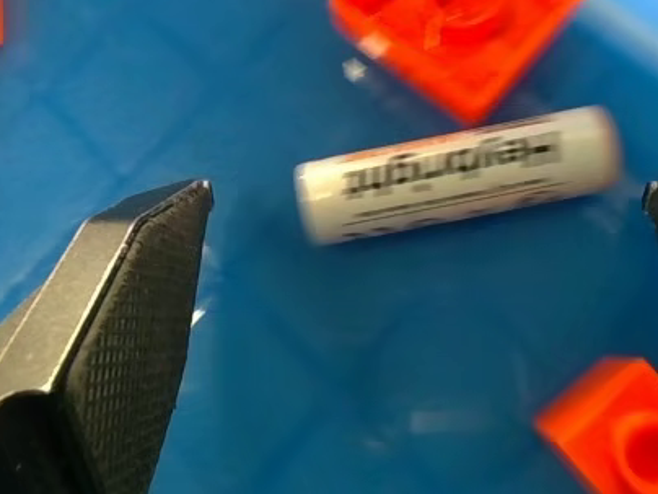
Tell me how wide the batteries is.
That'd be about 0.014 m.

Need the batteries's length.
Best guess, 0.053 m.

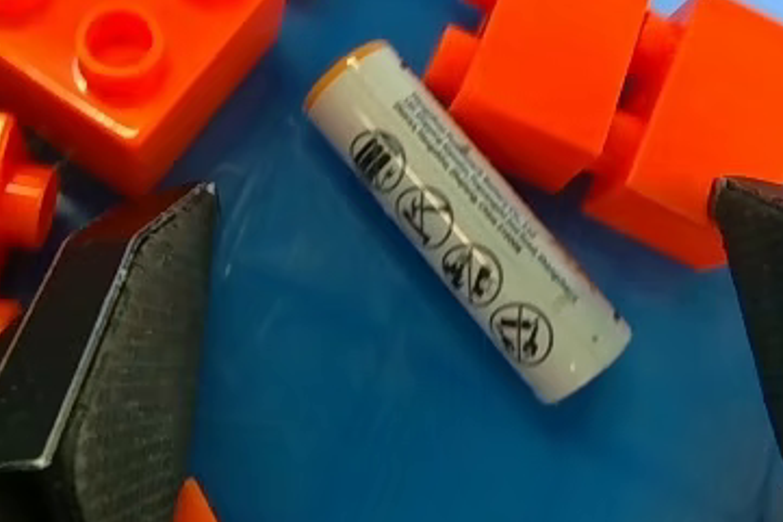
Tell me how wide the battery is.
That'd be about 0.013 m.

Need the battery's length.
Best guess, 0.048 m.

